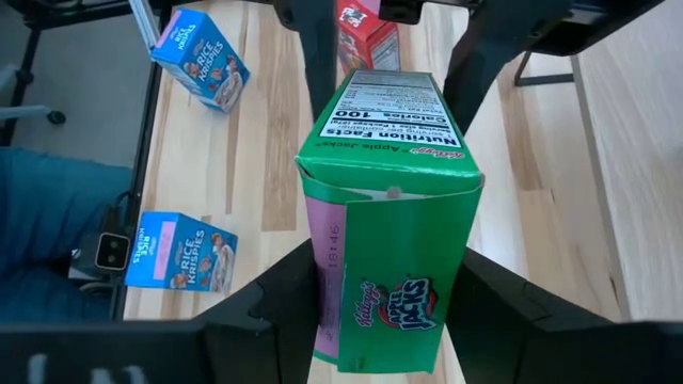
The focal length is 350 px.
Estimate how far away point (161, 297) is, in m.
0.45
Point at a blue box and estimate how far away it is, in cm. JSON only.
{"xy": [193, 52], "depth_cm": 40.9}
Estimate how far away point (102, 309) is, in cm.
75.1
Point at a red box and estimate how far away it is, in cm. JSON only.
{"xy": [368, 35], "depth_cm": 35.2}
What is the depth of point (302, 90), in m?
0.50
